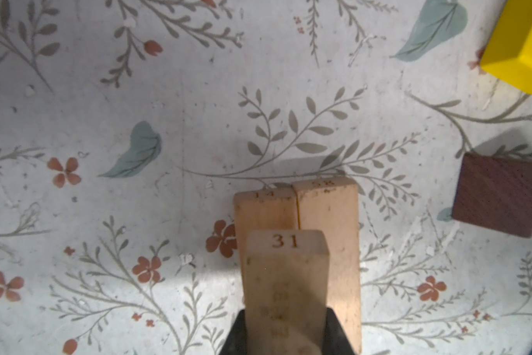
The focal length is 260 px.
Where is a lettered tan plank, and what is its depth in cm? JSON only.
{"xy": [285, 278], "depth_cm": 7.6}
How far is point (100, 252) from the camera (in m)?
0.112
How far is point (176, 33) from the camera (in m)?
0.099
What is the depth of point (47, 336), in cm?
11.6
